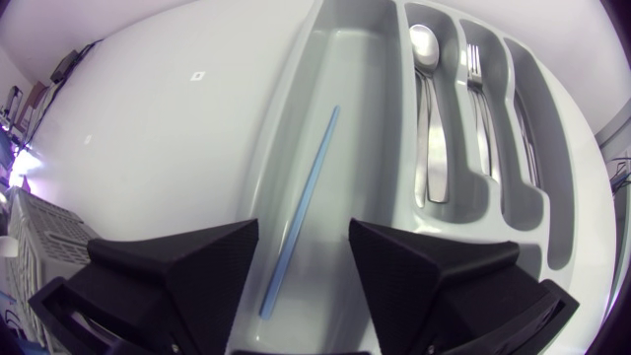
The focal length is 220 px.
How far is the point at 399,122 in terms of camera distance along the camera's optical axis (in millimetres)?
130

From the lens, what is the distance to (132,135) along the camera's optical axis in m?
0.21

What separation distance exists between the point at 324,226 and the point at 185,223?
0.12 meters

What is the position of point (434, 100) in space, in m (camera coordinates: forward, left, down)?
(0.181, -0.121, -0.062)

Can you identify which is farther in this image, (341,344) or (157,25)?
(157,25)

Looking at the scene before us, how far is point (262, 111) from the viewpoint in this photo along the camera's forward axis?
20.0 cm

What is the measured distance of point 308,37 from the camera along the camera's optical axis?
15.9 cm

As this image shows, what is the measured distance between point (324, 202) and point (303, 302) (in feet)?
0.24

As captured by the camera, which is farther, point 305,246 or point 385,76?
point 385,76

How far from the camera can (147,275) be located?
0.124 ft

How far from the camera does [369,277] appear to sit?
8.9 centimetres

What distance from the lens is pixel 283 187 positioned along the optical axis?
0.512ft

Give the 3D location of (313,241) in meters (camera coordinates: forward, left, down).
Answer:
(0.149, -0.005, 0.052)

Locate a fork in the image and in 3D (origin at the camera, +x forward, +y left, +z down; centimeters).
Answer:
[477, 99], at (17.9, -18.2, -7.1)

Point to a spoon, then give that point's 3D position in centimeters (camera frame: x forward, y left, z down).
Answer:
[424,89], at (18.6, -11.4, -7.4)

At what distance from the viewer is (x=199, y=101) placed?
0.22m

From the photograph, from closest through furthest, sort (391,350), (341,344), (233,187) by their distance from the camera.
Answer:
1. (391,350)
2. (341,344)
3. (233,187)

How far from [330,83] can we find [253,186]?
134mm

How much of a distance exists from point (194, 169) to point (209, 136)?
0.03 metres
